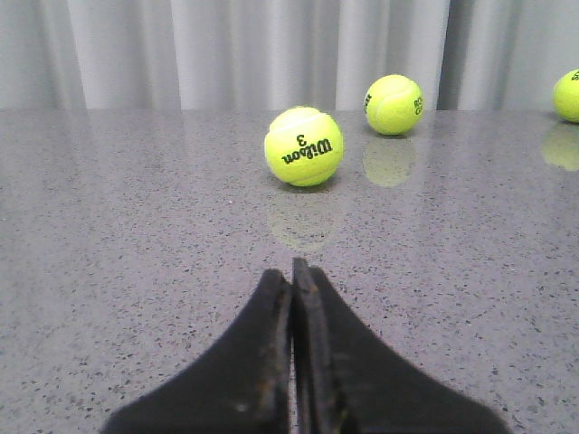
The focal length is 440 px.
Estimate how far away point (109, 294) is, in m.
0.26
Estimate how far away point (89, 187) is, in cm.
40.0
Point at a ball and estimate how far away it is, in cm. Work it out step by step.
Position in the image: (304, 140)
Endpoints: (264, 146), (343, 146)
Size in pixels = 343 - 264 = 79 px
Actual size ~ 6.6 cm
Depth = focal length * actual size / size in pixels = 440 * 6.6 / 79 = 36.8 cm
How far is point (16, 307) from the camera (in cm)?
24.6
